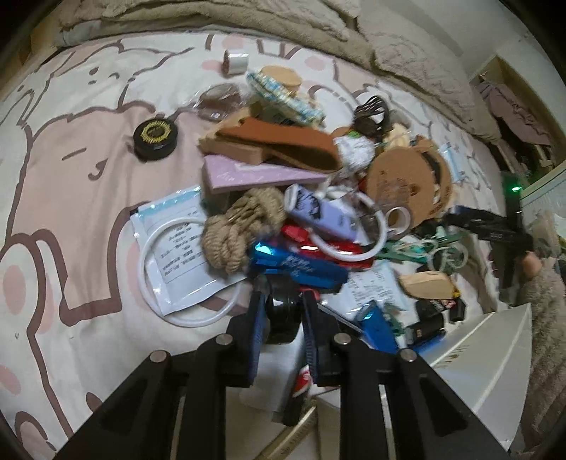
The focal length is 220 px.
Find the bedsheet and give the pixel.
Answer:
[71, 184]

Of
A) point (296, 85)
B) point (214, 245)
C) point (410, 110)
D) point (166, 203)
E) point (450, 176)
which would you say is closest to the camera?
point (214, 245)

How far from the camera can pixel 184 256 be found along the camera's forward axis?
0.486 feet

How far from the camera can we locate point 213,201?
0.587 feet

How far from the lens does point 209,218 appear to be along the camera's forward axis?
149mm

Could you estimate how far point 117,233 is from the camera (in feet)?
0.47

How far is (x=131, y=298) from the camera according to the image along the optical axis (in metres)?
0.13

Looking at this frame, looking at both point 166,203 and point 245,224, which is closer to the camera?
point 245,224

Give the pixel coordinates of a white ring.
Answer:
[184,269]

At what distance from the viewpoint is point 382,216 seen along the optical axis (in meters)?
0.20

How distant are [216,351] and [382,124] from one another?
349 millimetres

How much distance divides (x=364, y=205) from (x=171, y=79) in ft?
1.00

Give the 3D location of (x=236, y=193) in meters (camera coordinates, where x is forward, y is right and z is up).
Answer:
(0.176, -0.038, 0.041)

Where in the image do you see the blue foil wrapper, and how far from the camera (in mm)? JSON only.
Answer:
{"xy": [297, 264], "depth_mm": 157}

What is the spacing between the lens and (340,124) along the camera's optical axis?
278mm

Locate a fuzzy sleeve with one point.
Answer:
(545, 283)

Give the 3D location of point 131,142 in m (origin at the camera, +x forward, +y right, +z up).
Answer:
(0.170, -0.157, 0.105)

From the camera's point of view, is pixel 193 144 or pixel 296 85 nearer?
pixel 193 144

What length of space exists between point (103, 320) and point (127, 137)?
18.2cm

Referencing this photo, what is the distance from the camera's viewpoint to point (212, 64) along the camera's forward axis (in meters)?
0.25

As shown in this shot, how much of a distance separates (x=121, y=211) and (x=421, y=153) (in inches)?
12.94
